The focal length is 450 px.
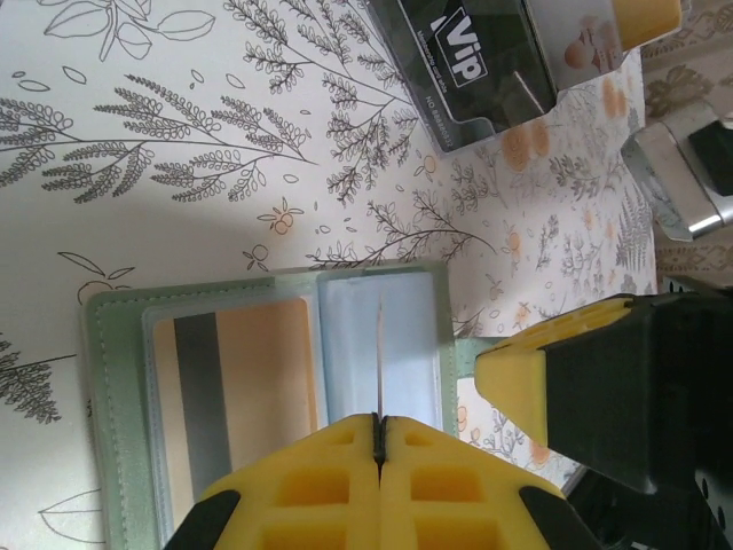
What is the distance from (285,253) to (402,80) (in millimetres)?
108

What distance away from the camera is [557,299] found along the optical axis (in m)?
0.334

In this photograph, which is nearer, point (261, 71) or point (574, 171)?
point (261, 71)

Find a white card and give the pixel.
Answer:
(379, 343)

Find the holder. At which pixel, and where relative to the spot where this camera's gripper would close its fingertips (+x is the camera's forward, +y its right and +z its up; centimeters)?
[115,401], offset (2.8, -7.2, 0.0)

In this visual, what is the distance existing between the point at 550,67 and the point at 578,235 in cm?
20.5

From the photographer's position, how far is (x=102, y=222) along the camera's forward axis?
12.0 cm

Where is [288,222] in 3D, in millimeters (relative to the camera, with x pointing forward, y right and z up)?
(164, -30, 19)

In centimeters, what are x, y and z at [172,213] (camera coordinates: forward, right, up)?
(13.4, -6.0, 1.9)

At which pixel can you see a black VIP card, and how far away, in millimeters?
(470,57), 197 millimeters

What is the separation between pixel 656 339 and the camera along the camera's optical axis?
13.9cm

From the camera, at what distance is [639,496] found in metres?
0.350

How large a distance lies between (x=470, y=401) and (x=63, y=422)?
19.2 centimetres

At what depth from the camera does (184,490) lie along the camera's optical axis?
0.440ft

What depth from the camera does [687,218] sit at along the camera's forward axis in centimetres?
14.1

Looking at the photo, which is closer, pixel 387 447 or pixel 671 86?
pixel 387 447

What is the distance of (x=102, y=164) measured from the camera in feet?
0.396

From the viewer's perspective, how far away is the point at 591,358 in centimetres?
14.7

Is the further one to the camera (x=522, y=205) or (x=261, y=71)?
(x=522, y=205)

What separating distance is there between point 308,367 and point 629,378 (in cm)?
10.8
